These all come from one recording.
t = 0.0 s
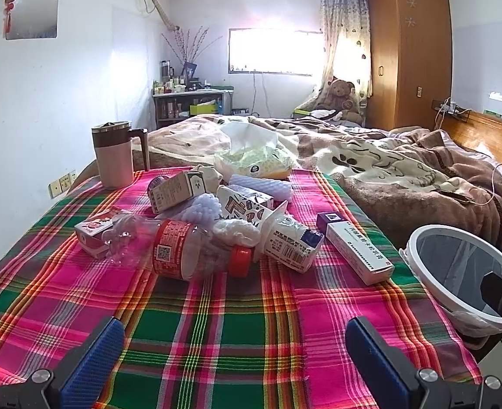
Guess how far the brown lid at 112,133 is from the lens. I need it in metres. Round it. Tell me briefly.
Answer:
Depth: 0.47 m.
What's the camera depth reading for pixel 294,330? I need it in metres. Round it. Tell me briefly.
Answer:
That's 0.21 m.
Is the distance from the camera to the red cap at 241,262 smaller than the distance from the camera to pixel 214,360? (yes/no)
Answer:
no
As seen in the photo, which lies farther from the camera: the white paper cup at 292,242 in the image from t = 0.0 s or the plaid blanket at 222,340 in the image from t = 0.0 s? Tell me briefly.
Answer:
The farther one is the white paper cup.
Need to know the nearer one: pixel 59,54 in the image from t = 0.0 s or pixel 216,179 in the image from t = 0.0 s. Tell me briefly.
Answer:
Pixel 216,179 in the image from t = 0.0 s sits closer.
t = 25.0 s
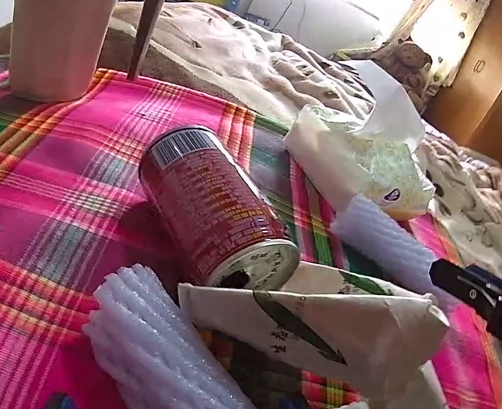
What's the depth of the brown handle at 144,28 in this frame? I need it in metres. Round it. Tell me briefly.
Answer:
Somewhere near 0.25 m.
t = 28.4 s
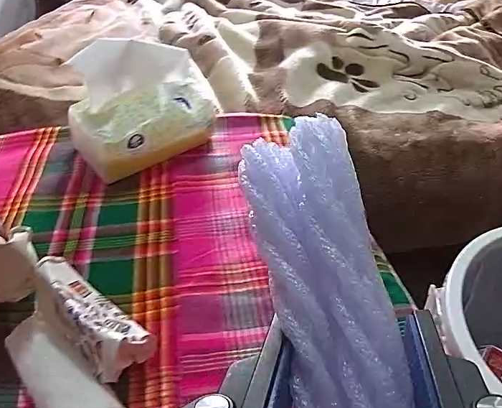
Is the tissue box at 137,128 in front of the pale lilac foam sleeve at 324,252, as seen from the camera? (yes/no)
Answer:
no
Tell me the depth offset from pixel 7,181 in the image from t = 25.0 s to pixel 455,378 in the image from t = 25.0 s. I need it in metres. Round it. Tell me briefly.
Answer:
0.04 m.
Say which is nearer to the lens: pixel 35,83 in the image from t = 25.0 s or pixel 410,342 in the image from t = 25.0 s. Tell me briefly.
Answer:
That would be pixel 410,342 in the image from t = 25.0 s.
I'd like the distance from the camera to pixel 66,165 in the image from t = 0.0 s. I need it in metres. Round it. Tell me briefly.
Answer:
1.34 m from the camera.
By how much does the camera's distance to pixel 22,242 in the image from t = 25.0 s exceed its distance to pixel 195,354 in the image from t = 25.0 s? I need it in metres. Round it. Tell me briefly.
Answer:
It's 0.03 m farther away.
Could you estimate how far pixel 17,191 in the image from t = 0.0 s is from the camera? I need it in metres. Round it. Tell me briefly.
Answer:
I'd estimate 0.97 m.
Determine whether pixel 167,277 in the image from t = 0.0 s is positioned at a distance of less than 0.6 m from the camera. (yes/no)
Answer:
yes
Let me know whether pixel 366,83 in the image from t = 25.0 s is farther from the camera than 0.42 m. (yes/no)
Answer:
no
